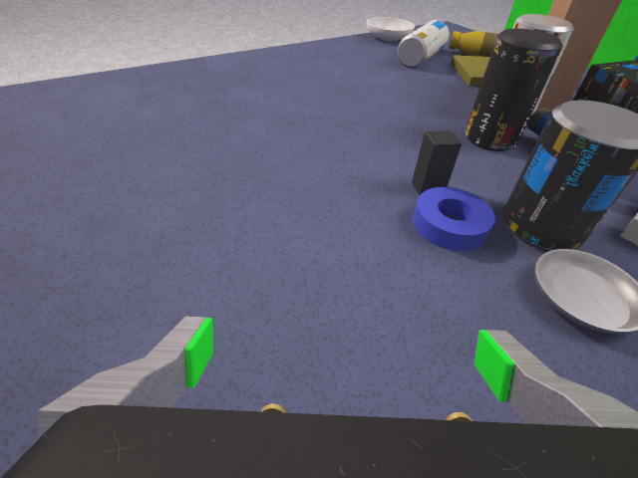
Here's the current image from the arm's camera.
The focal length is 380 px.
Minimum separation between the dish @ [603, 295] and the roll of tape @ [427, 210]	4 centimetres
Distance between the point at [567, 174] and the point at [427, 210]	11 centimetres
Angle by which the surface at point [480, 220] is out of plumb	90°
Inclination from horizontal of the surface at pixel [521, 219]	90°
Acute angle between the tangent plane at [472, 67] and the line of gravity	89°
